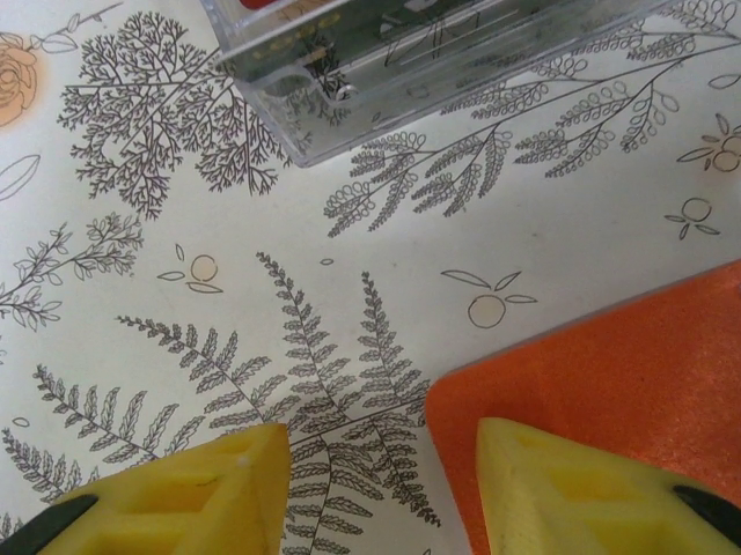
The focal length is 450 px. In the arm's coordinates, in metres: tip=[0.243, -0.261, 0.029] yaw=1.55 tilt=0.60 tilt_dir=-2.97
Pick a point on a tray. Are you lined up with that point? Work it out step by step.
Tray: pixel (382, 81)
Where the gripper would land if lowered straight down: (390, 429)
Gap right in the image ~ 0.000 m
Gap up in the image ~ 0.087 m
Image right, in the arm's axes = (cos(yaw), sin(yaw)) = (cos(1.55), sin(1.55)) = (0.021, 1.000)
Image up, in the arm's axes = (-sin(yaw), cos(yaw)) = (-1.000, 0.021)
Move = gap right * image right + gap up * image up = 0.000 * (0.021, 1.000) + 0.087 * (-1.000, 0.021) = (-0.087, 0.002) m
Target = tip + move = (0.243, -0.261) + (-0.087, 0.002) = (0.156, -0.259) m
Distance to move = sqrt((-0.087)**2 + 0.002**2) = 0.087 m
Lined up (within 0.02 m)? 0.087 >= 0.02, so no
